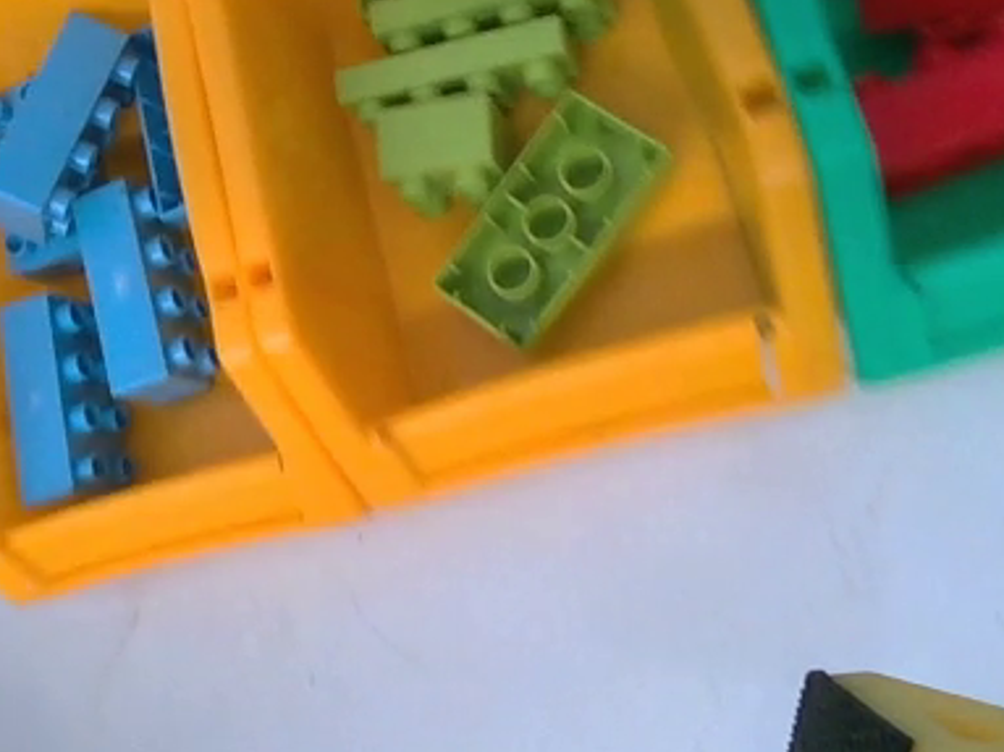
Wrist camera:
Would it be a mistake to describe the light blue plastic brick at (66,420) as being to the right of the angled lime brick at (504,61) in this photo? yes
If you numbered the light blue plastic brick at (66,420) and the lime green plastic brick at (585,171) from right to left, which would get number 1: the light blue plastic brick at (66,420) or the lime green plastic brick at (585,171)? the lime green plastic brick
